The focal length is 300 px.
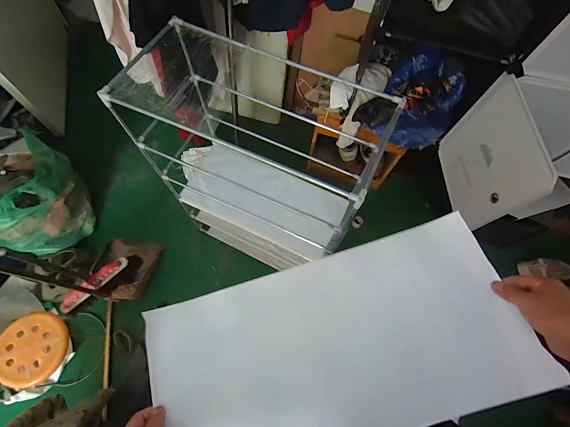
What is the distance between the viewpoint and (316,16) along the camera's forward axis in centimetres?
133.6

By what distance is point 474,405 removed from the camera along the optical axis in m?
0.444

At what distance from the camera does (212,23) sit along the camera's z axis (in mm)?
1076

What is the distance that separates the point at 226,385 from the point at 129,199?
4.350ft

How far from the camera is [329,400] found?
48.9 cm

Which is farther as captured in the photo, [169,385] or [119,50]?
[119,50]

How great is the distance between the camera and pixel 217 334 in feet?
1.677

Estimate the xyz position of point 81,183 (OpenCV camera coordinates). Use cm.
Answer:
(-95.6, -14.0, 139.4)

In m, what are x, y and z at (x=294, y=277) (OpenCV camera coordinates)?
(0.018, 0.122, 0.565)

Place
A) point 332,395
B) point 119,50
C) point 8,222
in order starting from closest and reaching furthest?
point 332,395, point 8,222, point 119,50

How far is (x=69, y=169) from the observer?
1.297m

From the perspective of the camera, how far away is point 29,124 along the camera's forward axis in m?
1.698

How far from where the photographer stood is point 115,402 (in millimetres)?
1205

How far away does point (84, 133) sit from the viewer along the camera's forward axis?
1.928 meters

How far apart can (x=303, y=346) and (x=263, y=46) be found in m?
1.297

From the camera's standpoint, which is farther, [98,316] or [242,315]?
[98,316]

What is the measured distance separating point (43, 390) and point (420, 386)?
4.754ft

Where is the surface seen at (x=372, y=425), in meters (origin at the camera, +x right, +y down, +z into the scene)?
(0.138, 0.336, 0.469)

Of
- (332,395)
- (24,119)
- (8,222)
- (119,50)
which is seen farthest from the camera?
(24,119)

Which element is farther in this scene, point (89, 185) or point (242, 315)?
point (89, 185)

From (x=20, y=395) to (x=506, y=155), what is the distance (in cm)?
184.2

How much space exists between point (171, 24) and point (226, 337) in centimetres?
73.5

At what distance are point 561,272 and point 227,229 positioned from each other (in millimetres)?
1571
